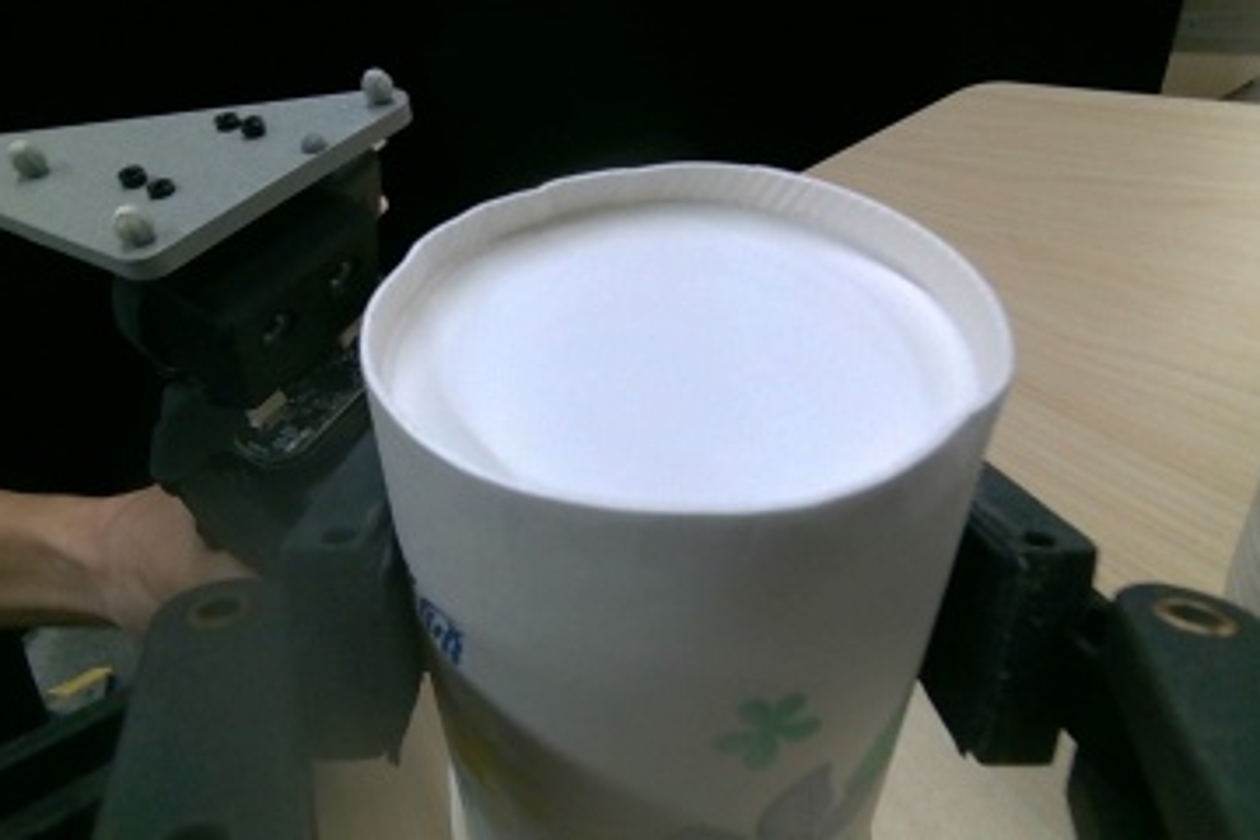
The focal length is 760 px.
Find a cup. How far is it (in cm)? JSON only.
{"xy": [684, 526], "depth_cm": 5.1}
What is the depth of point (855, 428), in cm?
6.2
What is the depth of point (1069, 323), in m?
0.339
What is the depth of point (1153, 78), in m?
1.218
